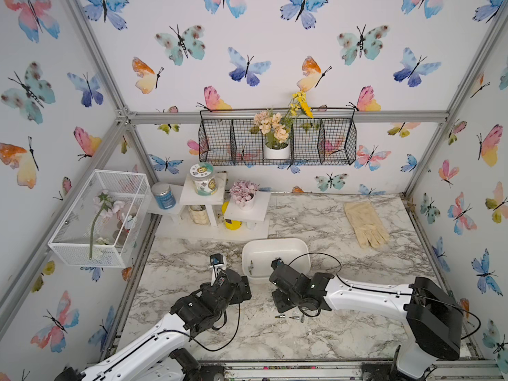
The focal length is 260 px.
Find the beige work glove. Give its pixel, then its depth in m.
(369, 231), 1.089 m
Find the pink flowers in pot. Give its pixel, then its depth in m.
(243, 192), 0.884 m
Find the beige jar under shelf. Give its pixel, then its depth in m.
(199, 214), 1.054 m
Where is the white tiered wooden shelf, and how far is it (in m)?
(193, 216), 1.065 m
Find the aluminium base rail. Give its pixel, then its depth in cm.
(243, 380), 76.4 cm
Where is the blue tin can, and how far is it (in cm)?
(165, 198), 92.4 cm
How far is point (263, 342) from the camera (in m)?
0.825
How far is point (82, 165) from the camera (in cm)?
77.2
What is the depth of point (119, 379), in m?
0.435
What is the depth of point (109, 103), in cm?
89.1
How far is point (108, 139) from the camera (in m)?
0.855
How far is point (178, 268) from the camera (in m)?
0.991
